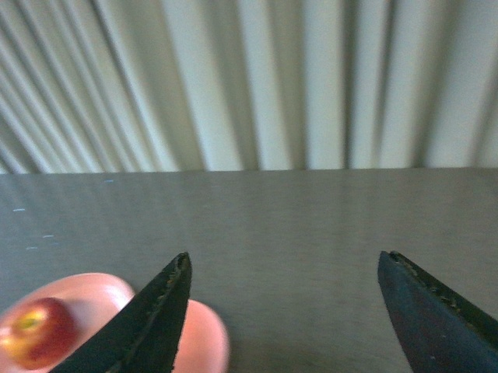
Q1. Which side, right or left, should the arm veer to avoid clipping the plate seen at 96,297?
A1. right

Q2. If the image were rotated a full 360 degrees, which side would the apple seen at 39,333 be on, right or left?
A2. left

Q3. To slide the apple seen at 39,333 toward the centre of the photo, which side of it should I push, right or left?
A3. left

